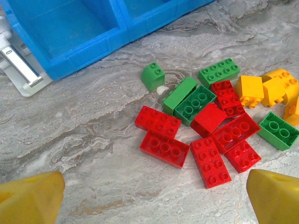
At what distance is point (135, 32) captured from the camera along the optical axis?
1.101 ft

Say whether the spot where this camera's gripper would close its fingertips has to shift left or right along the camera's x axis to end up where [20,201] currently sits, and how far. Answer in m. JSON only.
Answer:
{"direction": "left", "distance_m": 0.049}

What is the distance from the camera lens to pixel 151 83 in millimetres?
306

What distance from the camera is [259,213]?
0.274ft

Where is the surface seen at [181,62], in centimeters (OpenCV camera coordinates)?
(5.5, -9.5, 34.7)

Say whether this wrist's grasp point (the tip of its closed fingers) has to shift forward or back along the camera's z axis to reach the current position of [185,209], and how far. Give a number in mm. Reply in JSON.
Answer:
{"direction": "forward", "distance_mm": 145}

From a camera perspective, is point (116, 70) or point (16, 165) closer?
point (16, 165)

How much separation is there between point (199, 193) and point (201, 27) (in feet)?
1.063

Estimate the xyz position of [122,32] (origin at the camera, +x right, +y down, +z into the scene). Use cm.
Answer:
(-5.0, -13.9, 32.0)

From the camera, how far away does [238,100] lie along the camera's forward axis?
28.0 cm

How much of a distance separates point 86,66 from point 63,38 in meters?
0.107

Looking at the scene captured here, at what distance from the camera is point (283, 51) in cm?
34.8

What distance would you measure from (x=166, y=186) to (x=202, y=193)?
50 mm

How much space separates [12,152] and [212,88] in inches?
13.06

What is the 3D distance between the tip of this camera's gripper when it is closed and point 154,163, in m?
0.177

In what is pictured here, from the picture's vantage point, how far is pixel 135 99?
315 mm

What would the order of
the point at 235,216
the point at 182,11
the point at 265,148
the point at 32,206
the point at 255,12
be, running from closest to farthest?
the point at 32,206 → the point at 235,216 → the point at 265,148 → the point at 182,11 → the point at 255,12

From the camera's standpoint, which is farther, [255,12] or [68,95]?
[255,12]

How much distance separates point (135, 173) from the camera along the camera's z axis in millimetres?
261

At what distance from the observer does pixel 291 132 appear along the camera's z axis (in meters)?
0.257

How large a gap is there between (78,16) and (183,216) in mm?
446

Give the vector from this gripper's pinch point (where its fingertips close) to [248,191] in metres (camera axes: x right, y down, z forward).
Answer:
(0.048, 0.005, 0.000)

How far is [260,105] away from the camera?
300mm

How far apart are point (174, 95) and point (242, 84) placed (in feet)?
0.352

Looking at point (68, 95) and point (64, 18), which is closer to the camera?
point (68, 95)

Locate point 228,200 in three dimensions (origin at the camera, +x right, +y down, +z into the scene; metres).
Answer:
(0.102, 0.117, 0.240)

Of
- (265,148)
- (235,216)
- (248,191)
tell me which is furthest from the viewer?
(265,148)
